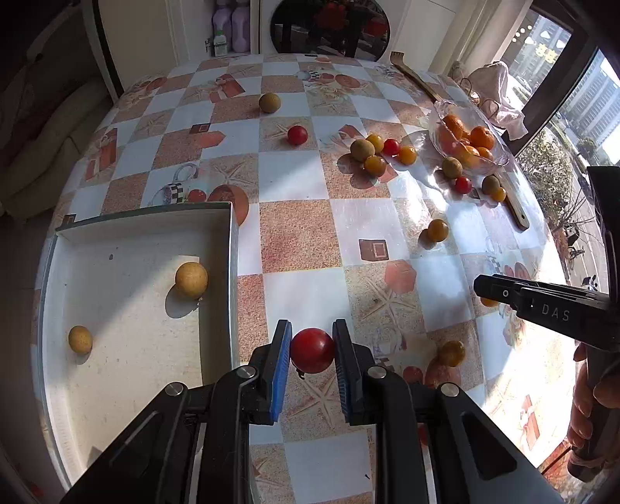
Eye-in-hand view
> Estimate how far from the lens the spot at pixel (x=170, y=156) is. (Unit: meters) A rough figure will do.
About 0.22 meters
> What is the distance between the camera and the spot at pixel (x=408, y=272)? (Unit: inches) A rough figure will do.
About 8 inches
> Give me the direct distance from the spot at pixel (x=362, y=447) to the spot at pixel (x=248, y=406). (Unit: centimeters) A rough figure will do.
About 14 centimeters
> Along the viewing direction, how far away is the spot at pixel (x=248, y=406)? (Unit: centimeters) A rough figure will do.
About 7 centimeters
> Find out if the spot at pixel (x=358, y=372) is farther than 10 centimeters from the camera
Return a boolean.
False
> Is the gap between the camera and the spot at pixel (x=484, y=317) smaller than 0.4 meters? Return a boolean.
True
